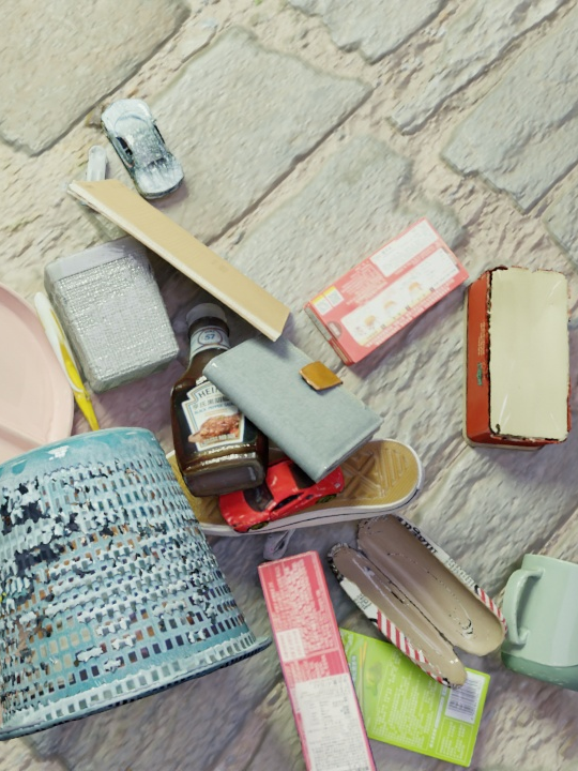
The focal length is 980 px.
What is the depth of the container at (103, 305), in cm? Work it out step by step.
Endpoints: (87, 249), (135, 380)
Physical size ~ 12.5 cm
Apparent size = sqrt((135 - 87)**2 + (380 - 249)**2) = 140 px
Depth = focal length * physical size / apparent size = 980 * 12.5 / 140 = 87.5 cm
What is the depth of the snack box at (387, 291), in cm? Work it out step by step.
Endpoints: (325, 337), (447, 245)
Physical size ~ 14.9 cm
Apparent size = sqrt((447 - 325)**2 + (337 - 245)**2) = 153 px
Depth = focal length * physical size / apparent size = 980 * 14.9 / 153 = 95.4 cm
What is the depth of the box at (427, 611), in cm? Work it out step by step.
Endpoints: (360, 521), (491, 653)
Physical size ~ 16.5 cm
Apparent size = sqrt((491 - 360)**2 + (653 - 521)**2) = 186 px
Depth = focal length * physical size / apparent size = 980 * 16.5 / 186 = 86.9 cm
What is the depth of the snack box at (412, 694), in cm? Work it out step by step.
Endpoints: (341, 637), (490, 682)
Physical size ~ 14.0 cm
Apparent size = sqrt((490 - 341)**2 + (682 - 637)**2) = 156 px
Depth = focal length * physical size / apparent size = 980 * 14.0 / 156 = 87.9 cm
